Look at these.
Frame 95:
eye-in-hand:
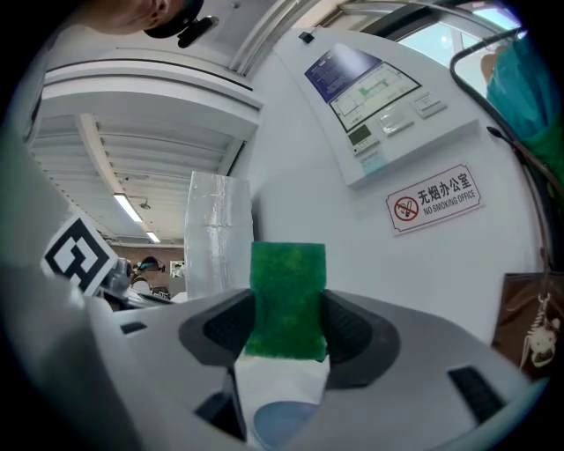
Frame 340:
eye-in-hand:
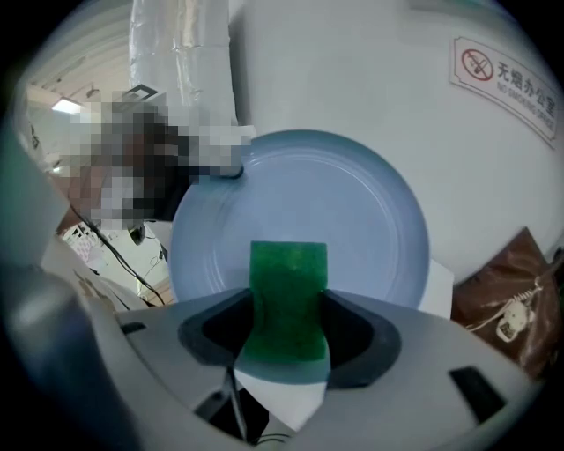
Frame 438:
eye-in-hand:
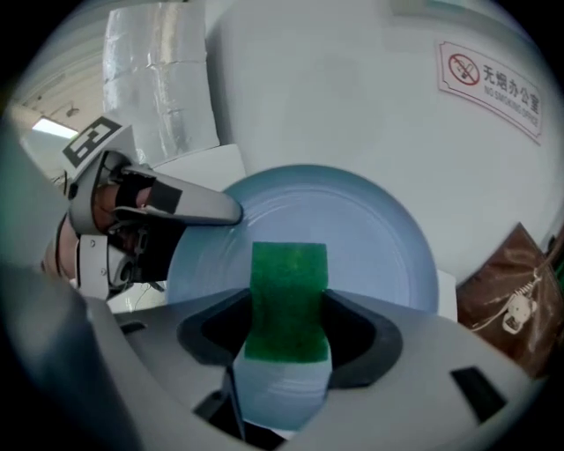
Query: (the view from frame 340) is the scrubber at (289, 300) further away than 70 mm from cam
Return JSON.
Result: {"estimate": true}
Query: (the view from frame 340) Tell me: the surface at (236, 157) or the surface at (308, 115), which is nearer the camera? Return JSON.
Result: {"estimate": "surface at (236, 157)"}
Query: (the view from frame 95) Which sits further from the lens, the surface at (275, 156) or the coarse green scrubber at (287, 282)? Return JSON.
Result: {"estimate": "surface at (275, 156)"}
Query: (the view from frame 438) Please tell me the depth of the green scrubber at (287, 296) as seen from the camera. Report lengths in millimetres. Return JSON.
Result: {"estimate_mm": 87}
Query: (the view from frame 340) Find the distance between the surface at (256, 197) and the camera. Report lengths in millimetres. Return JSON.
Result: {"estimate_mm": 146}
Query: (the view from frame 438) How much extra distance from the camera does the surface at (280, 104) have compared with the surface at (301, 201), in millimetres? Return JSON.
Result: {"estimate_mm": 156}
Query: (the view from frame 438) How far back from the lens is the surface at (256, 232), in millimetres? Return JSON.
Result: {"estimate_mm": 131}
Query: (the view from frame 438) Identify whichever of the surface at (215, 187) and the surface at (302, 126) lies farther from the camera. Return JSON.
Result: {"estimate": "surface at (215, 187)"}
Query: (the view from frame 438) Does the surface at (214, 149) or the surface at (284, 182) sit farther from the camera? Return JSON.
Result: {"estimate": "surface at (214, 149)"}
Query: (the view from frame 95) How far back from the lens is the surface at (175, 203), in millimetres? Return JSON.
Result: {"estimate_mm": 2416}
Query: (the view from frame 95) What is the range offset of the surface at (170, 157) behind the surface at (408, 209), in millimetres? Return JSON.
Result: {"estimate_mm": 1097}
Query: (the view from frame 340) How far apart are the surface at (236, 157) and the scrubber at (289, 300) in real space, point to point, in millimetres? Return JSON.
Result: {"estimate_mm": 145}
